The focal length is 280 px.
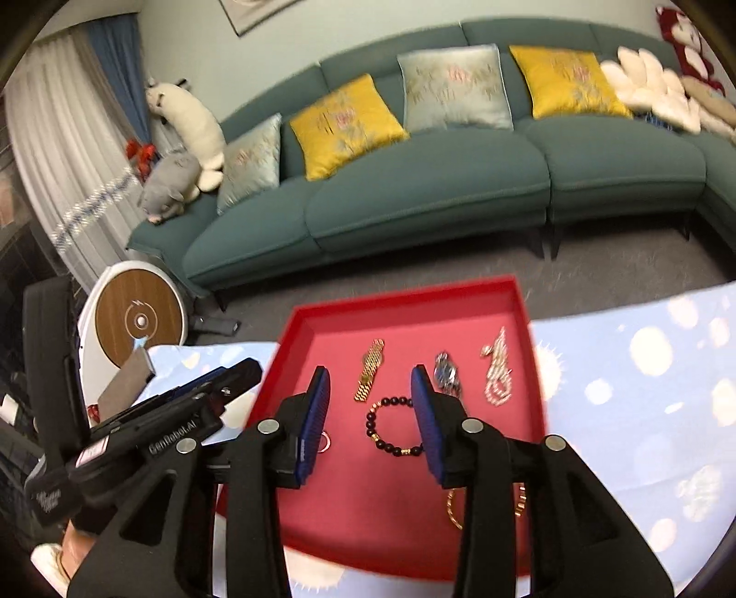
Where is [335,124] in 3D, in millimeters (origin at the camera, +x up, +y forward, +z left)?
(674, 945, 127)

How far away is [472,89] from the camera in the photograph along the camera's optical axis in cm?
74.8

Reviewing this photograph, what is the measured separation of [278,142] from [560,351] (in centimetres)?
130.4

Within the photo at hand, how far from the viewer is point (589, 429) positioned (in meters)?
0.149

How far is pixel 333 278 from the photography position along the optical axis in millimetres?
1163

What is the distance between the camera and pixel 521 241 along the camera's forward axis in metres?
0.894

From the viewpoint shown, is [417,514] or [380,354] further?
[380,354]

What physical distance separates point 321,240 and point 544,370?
0.724 m

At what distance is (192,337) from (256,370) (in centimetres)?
140.3

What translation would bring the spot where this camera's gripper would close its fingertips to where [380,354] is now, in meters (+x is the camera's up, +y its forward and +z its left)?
(-0.020, 0.153, -0.011)

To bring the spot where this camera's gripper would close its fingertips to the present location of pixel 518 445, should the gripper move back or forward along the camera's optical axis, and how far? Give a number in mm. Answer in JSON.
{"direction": "back", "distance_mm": 58}

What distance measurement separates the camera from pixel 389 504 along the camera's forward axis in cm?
17.3

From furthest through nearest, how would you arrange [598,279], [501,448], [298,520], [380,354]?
[598,279], [380,354], [298,520], [501,448]

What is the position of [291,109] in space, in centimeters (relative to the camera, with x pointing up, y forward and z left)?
(93.9, 114.3, 38.0)

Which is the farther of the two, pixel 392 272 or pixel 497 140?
pixel 392 272

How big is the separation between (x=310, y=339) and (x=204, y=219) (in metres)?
1.215

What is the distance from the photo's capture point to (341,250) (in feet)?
2.804

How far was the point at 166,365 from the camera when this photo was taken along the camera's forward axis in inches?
16.87

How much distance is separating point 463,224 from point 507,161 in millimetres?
211

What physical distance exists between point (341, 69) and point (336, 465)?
1.458m

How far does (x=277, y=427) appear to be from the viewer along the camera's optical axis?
7.7 centimetres

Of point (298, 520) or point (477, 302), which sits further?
point (477, 302)

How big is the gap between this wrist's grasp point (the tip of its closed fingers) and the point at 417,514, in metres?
0.130

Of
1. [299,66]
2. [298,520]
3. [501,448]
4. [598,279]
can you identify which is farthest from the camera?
[299,66]

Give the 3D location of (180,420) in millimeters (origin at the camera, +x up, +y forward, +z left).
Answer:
(-52, 93, 80)

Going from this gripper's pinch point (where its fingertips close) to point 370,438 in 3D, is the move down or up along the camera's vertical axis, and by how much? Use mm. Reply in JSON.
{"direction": "down", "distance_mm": 84}

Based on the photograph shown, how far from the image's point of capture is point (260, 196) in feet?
3.559
